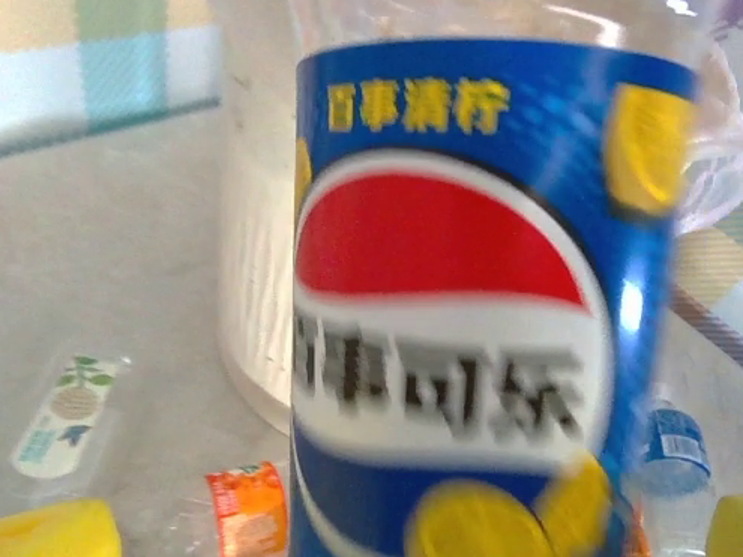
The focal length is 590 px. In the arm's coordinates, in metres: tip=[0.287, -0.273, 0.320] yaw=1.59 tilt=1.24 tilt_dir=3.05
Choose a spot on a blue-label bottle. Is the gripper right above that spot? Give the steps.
Blue-label bottle: pixel (461, 352)
Where the gripper would land: (412, 529)
Offset right in the image ≈ -0.007 m (measured in the arm's xy plane; from this camera angle, the point appears right of the landing spot)
Offset up in the image ≈ 0.004 m
Image right, in the arm's axes = (cos(yaw), sin(yaw)) = (cos(1.59), sin(1.59)) = (-0.019, 1.000)
Image up, in the arm's axes = (-sin(yaw), cos(yaw)) = (-1.000, -0.019)
Move = offset right × image right + offset up × image up = -0.007 × (-0.019, 1.000) + 0.004 × (-1.000, -0.019) = (-0.004, -0.007) m
Goal = tip + move = (0.287, -0.273) + (-0.004, -0.007) = (0.283, -0.280) m
Distance to move = √((-0.004)² + (-0.007)²) = 0.008 m
Lined up (within 0.02 m)? 0.008 < 0.02, so yes
